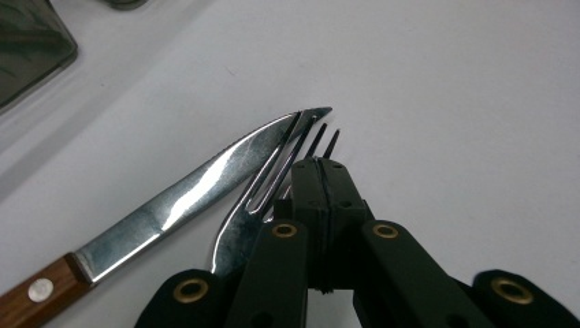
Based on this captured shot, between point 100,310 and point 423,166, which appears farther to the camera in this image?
point 423,166

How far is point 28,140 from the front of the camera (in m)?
0.118

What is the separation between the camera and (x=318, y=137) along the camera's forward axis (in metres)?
0.130

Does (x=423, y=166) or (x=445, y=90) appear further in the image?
(x=445, y=90)

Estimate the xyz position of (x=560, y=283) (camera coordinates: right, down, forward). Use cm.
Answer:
(10.2, 4.5, 11.2)

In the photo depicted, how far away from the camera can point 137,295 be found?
0.096 meters

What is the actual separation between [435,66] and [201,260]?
15.0 centimetres

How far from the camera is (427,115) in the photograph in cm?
14.3

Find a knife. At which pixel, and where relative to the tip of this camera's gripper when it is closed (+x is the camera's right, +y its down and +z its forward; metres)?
[170, 205], offset (-0.054, 0.008, -0.004)

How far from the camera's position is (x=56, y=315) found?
0.299 feet

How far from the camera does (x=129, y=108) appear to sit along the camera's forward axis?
0.129m

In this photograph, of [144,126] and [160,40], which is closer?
[144,126]

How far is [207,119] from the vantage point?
0.130 m

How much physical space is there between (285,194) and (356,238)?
3.3cm

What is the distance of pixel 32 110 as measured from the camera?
12.4 cm

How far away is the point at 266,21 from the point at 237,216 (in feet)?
0.383

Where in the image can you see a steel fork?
(235, 231)

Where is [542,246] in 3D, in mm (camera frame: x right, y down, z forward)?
(101, 33, 118)

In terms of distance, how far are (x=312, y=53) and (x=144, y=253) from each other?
4.73 inches
